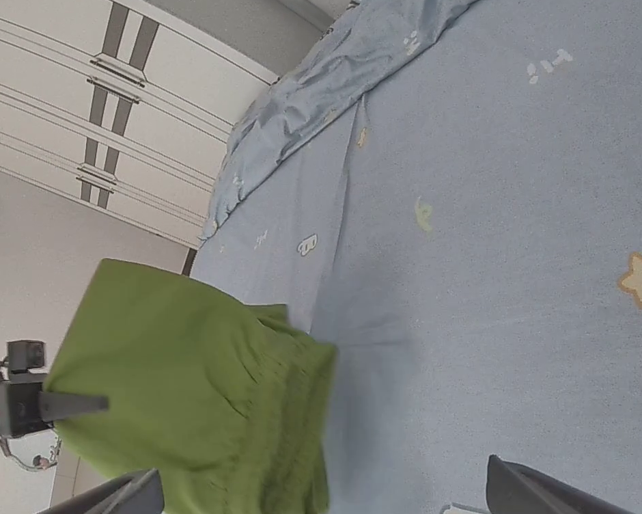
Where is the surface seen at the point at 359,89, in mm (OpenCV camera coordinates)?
(71, -307, 625)

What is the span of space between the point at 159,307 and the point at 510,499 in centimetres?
31.3

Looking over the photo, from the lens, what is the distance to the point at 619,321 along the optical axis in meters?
0.179

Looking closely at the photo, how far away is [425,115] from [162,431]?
0.468 m

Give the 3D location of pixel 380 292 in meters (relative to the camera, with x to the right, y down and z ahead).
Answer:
(0.064, 0.037, 0.378)

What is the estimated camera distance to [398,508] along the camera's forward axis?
24.4cm

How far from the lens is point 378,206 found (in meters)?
0.447

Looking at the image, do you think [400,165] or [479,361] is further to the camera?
[400,165]

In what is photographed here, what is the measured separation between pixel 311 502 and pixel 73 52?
1682 mm

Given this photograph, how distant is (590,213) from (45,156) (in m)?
2.391

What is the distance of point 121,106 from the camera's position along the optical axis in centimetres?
140.1

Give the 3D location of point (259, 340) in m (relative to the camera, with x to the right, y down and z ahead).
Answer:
(-0.056, 0.074, 0.308)

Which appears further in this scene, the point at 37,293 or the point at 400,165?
the point at 37,293

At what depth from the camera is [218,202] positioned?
111.3 centimetres

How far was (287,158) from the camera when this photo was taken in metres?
0.834

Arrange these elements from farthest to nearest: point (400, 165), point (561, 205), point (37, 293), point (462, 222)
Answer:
1. point (37, 293)
2. point (400, 165)
3. point (462, 222)
4. point (561, 205)

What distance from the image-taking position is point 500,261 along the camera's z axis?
273 mm

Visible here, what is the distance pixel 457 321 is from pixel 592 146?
18.2 cm

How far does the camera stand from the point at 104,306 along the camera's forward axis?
1.006 ft

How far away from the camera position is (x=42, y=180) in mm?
1920

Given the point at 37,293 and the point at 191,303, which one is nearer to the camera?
the point at 191,303

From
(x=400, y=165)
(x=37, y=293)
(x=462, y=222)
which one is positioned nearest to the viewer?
(x=462, y=222)

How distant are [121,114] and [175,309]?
5.051 feet
